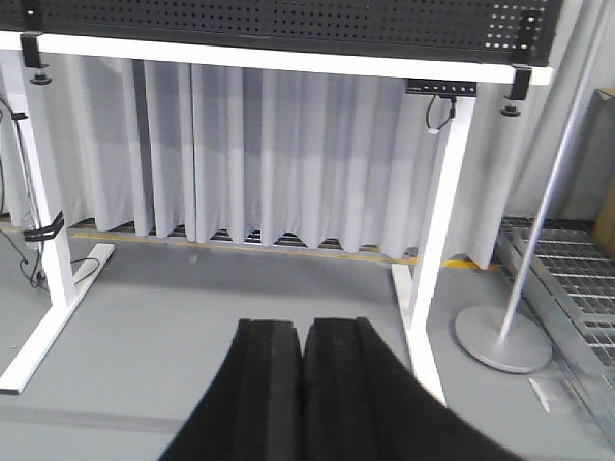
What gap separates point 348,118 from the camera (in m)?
1.70

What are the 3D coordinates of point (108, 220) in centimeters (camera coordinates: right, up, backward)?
(-73.9, 3.6, -189.8)

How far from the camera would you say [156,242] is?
1915 mm

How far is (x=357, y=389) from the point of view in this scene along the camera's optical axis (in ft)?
0.30

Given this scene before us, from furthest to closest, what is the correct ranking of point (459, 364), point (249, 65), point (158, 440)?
point (459, 364), point (158, 440), point (249, 65)

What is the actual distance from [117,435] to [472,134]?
1.37m

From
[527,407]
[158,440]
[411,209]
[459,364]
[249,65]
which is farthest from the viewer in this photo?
[411,209]

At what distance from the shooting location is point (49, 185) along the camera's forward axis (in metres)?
1.35

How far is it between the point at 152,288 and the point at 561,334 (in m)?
1.25

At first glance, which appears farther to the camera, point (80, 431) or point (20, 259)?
point (20, 259)

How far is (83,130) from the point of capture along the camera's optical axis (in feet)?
5.69

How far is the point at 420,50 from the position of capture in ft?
3.02

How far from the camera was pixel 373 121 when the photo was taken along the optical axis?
1.68 meters

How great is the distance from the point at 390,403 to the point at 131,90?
172.6cm

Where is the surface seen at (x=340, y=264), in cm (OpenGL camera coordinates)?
(12.2, -12.5, -189.1)

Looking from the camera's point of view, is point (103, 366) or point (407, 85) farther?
point (103, 366)

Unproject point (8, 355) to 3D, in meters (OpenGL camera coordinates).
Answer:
(-0.794, -0.331, -1.372)

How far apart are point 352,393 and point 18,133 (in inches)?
53.93

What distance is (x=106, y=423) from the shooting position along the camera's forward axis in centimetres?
120.7

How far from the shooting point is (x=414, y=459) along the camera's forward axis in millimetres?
69

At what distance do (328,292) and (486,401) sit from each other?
1.947ft

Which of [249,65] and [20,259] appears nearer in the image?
[249,65]
